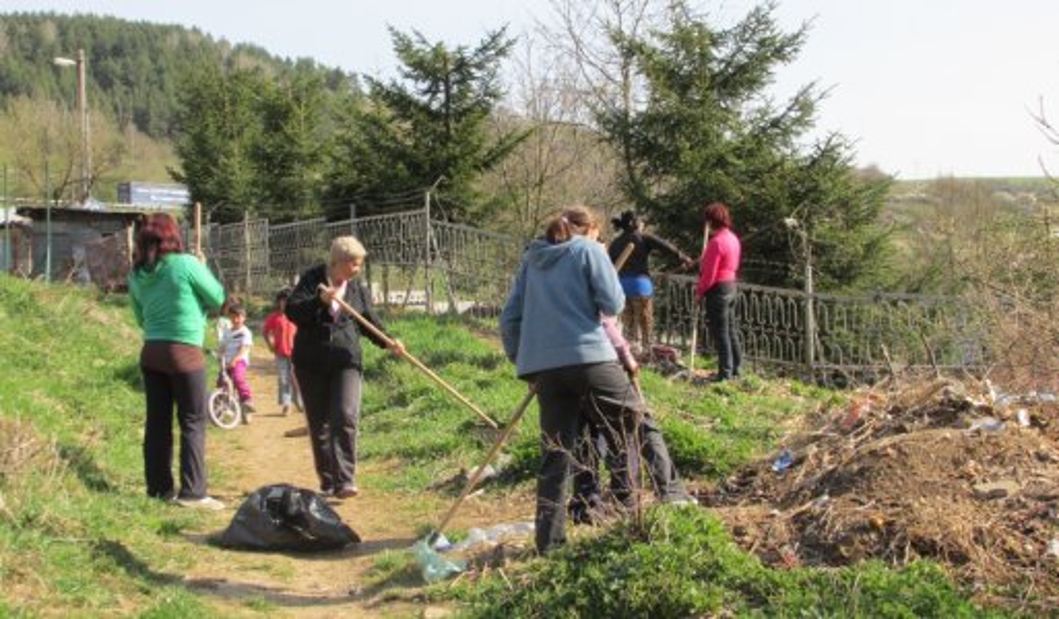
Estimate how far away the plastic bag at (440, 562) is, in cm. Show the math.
Opposite edges: (415, 543), (461, 572)
True size ≈ 26.4 cm
Size in the image = √((461 − 415)² + (572 − 543)²) = 54 px
Focal length ≈ 1120 px
Depth = focal length × true size / size in the image = 1120 × 26.4 / 54 = 547.6 cm
